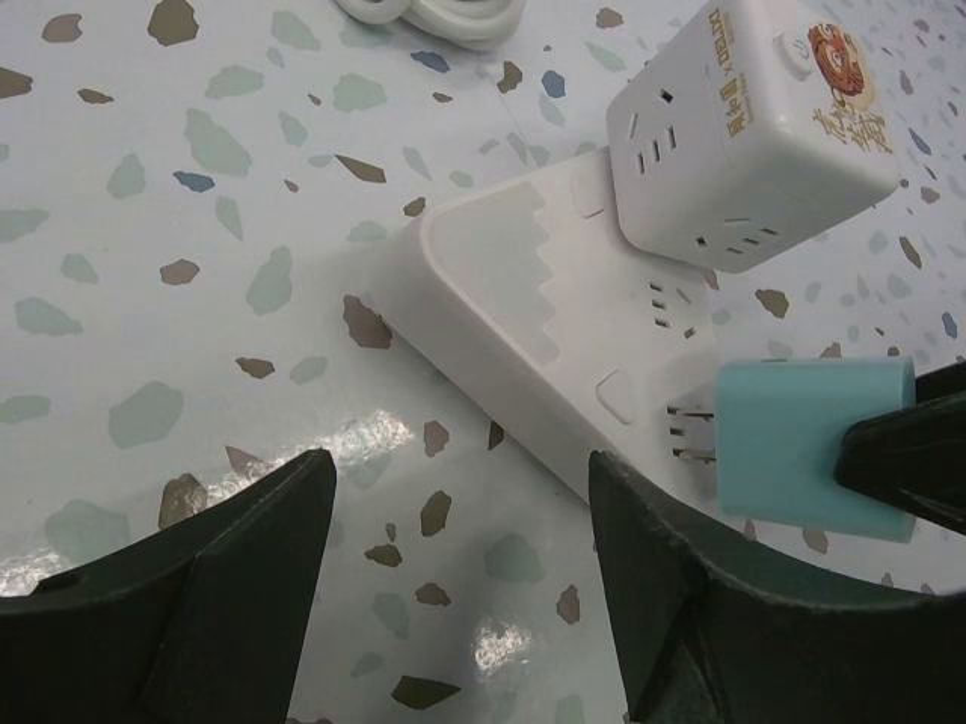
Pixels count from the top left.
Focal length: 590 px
Should you shift left or right to be lined up with the white power strip seen at x=529, y=302? -> Right, no doubt.
my fingertips and the white cube adapter seen at x=747, y=128: how far apart (inches)? No need to be exact. -> Close to 4 inches.
